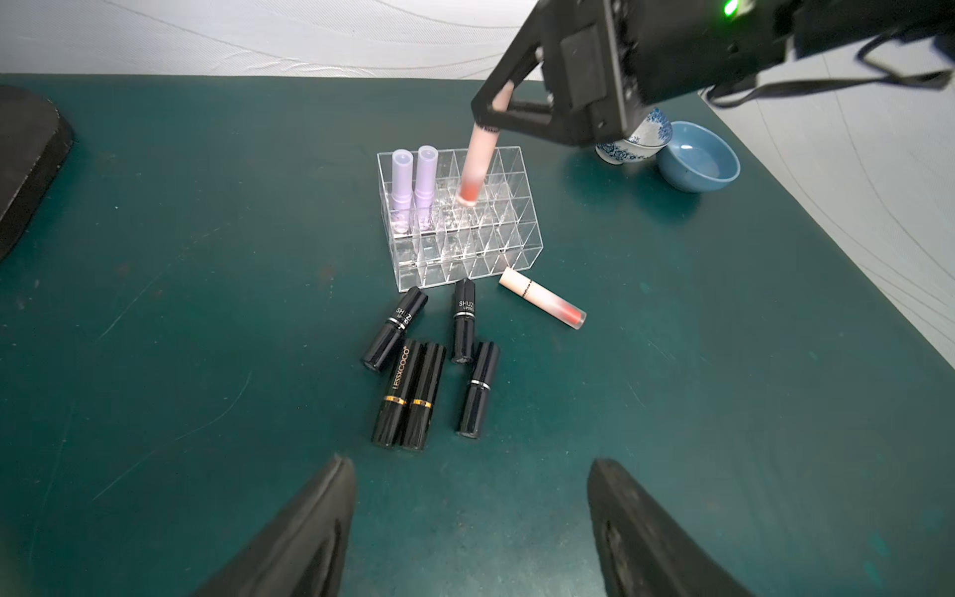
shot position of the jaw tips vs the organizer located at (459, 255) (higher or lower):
Lower.
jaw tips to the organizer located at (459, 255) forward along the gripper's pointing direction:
25.2 cm.
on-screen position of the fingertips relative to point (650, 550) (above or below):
Above.
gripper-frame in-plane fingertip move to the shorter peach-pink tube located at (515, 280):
4.4 cm to the right and 5.6 cm down.
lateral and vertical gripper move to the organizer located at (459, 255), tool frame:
1.2 cm to the left and 3.6 cm down.
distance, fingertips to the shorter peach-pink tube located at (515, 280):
25.1 cm.
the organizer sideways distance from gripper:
1.2 cm to the left.
